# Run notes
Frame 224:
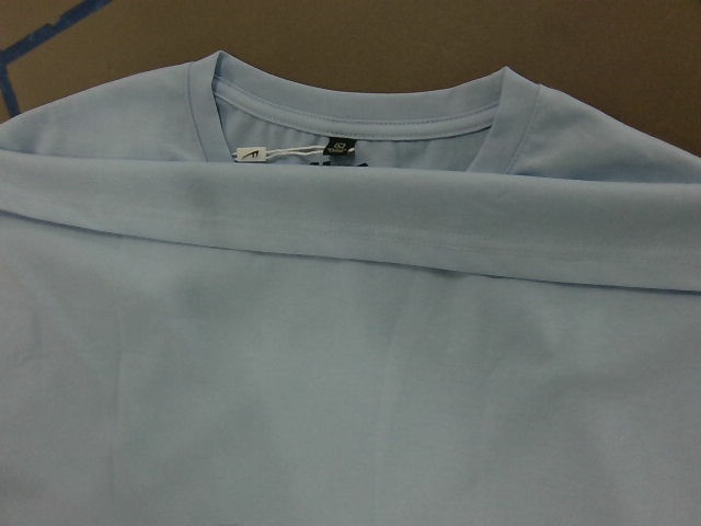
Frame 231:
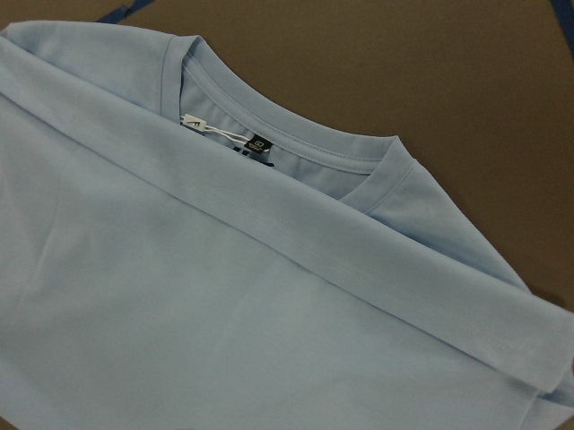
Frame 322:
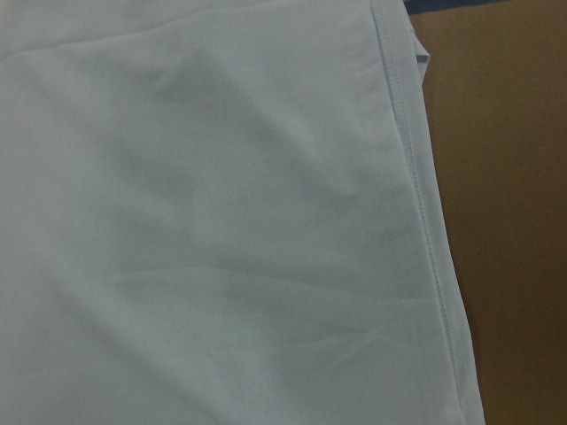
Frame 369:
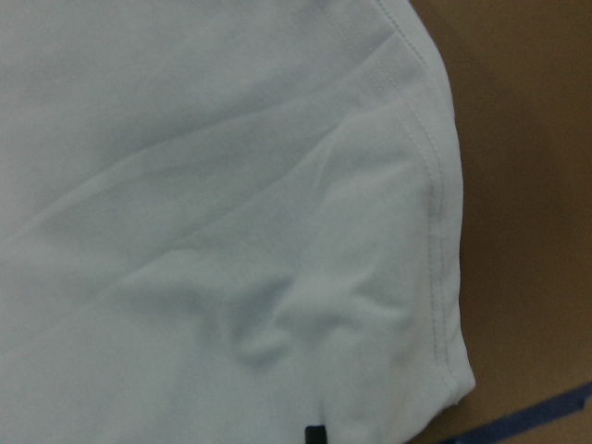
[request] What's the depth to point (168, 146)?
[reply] 8.7 inches
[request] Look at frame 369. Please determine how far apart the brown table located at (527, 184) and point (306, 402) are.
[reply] 5.4 inches
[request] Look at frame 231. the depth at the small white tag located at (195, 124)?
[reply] 11.9 inches
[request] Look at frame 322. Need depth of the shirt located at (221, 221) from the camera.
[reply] 10.5 inches
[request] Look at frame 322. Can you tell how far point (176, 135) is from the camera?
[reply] 11.0 inches
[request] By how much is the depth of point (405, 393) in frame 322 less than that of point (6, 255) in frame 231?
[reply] 4.7 inches
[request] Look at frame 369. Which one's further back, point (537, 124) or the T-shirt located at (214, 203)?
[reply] the T-shirt located at (214, 203)
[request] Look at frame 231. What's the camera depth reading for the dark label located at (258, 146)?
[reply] 11.5 inches
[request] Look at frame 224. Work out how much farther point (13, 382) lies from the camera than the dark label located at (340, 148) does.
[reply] 2.6 inches
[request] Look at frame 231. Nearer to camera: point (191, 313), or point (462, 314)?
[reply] point (462, 314)
